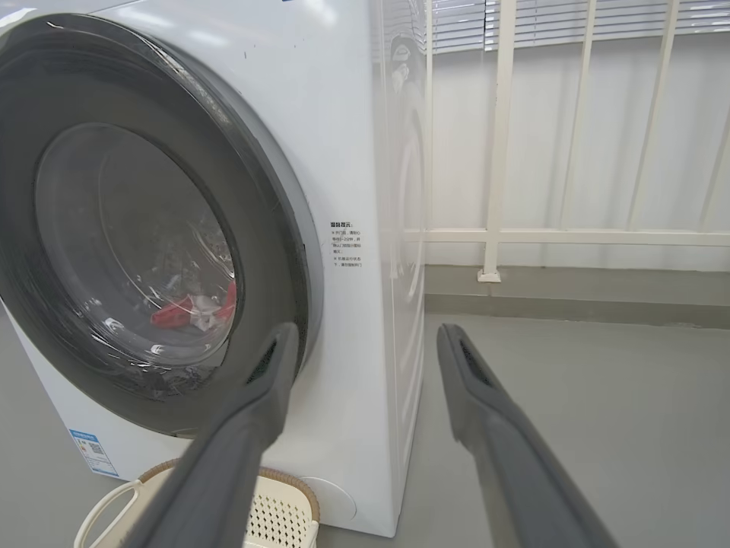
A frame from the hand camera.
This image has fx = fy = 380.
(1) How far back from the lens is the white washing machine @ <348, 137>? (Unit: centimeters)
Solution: 34.5
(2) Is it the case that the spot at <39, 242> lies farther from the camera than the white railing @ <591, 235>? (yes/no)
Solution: no
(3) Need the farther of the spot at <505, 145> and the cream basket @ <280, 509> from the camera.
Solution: spot at <505, 145>
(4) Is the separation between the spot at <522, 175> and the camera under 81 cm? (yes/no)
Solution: no
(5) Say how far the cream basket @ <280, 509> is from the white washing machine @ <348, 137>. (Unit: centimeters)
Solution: 53.5
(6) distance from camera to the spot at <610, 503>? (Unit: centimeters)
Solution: 60.6
